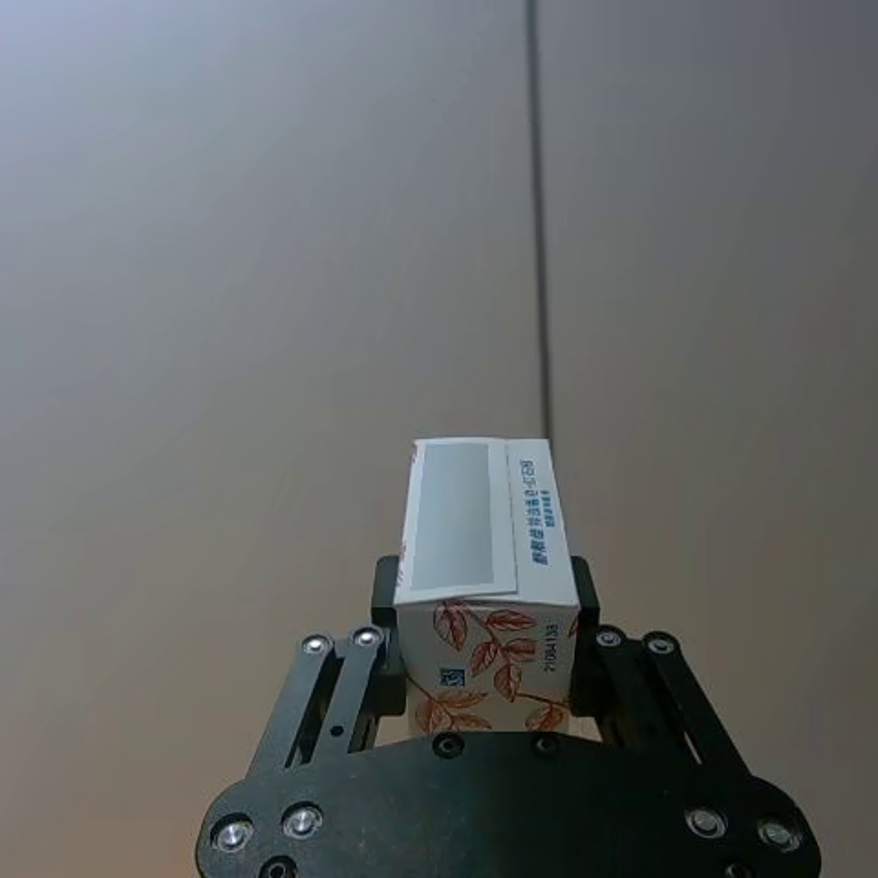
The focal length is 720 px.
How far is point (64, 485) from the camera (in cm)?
42.6
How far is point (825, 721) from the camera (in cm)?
43.5
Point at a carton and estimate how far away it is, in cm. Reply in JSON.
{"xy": [485, 595], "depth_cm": 14.3}
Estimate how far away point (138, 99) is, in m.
0.418
